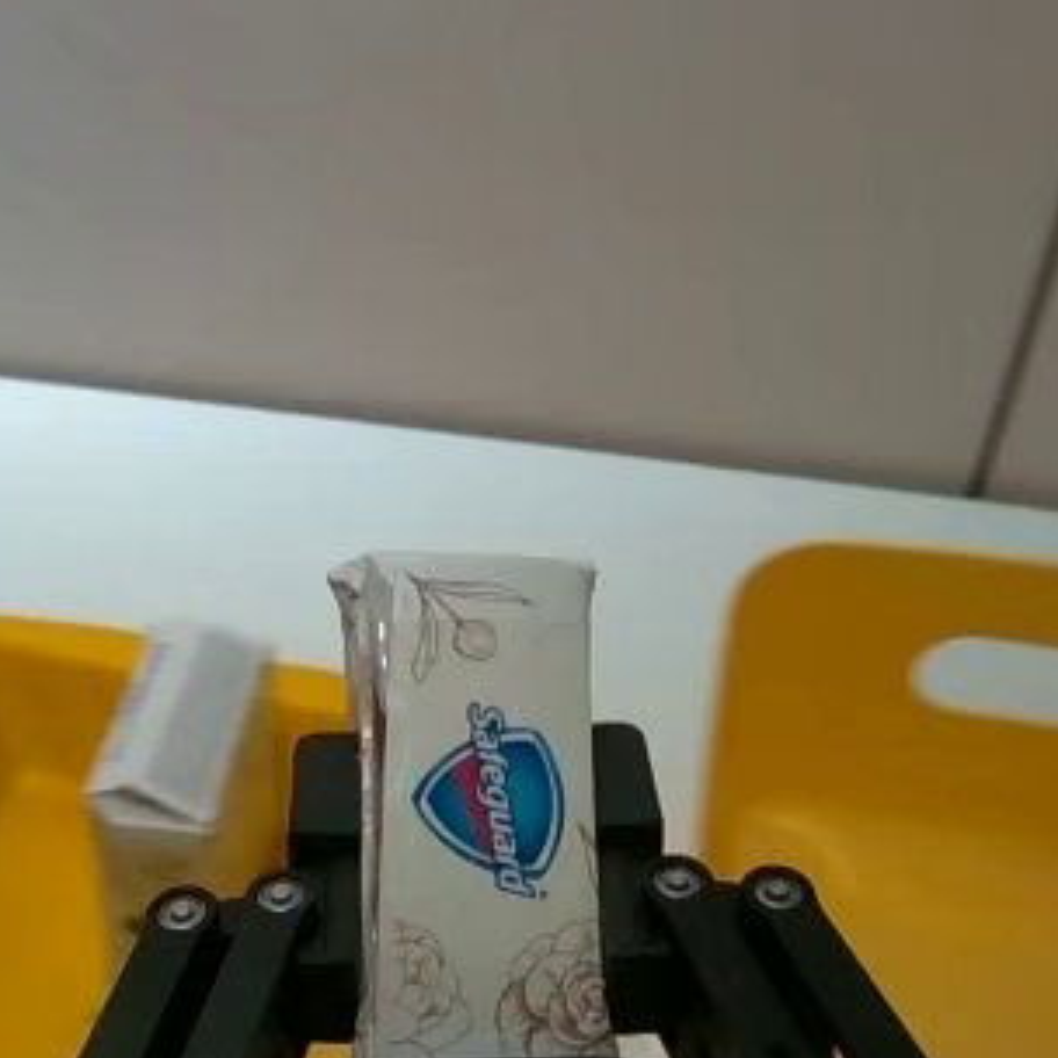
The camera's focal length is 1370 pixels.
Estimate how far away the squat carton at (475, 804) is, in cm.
15.3
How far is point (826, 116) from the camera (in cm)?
46.1
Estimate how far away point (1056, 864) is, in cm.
42.9
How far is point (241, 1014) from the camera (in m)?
0.14
